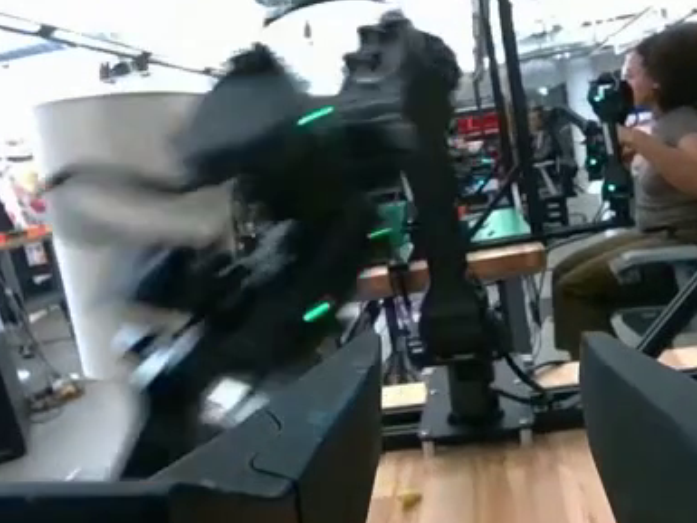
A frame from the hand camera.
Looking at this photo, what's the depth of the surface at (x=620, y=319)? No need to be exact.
Approx. 180 cm
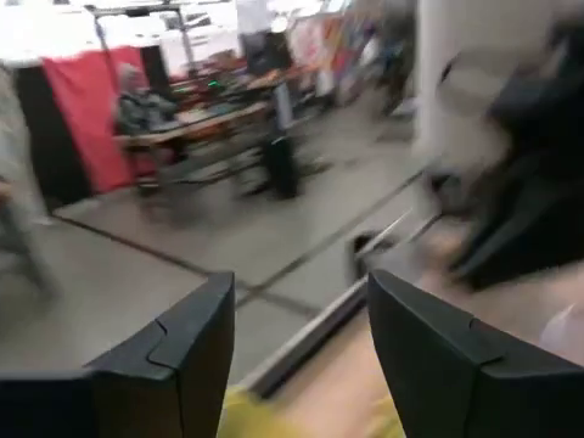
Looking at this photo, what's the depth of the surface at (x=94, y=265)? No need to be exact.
Approx. 296 cm
